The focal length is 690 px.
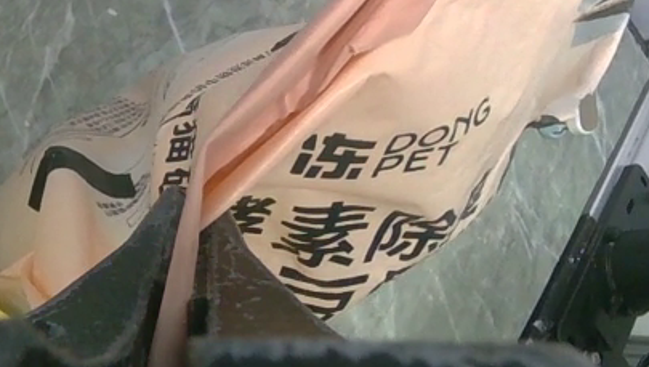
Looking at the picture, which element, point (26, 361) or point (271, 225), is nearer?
point (26, 361)

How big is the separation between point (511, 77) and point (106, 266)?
9.5 centimetres

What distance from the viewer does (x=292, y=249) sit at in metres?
0.164

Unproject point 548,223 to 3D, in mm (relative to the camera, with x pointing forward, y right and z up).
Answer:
(565, 169, -29)

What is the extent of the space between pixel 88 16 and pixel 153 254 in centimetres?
28.3

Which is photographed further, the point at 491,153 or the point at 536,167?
the point at 536,167

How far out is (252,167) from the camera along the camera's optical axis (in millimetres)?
121

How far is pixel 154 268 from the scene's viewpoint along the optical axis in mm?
96

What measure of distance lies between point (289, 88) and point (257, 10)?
31.6 centimetres

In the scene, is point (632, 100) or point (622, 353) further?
point (632, 100)

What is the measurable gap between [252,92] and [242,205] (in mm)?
35

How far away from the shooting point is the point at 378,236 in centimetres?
16.8

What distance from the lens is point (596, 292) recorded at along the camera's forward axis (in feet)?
1.871

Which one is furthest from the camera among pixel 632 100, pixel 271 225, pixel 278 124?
pixel 632 100

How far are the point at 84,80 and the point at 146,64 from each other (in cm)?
3.8

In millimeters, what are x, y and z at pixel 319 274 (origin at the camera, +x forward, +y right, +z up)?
(174, -2, -22)

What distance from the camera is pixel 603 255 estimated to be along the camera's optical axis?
0.582m

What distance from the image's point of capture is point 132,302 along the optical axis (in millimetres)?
84

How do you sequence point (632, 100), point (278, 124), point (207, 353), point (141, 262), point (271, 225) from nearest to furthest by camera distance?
point (207, 353), point (141, 262), point (278, 124), point (271, 225), point (632, 100)

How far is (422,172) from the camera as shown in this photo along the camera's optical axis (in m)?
0.152

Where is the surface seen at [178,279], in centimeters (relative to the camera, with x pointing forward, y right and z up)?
(9.4, -2.0, -1.3)

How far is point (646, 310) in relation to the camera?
0.575 metres

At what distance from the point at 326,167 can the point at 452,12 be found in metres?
0.038
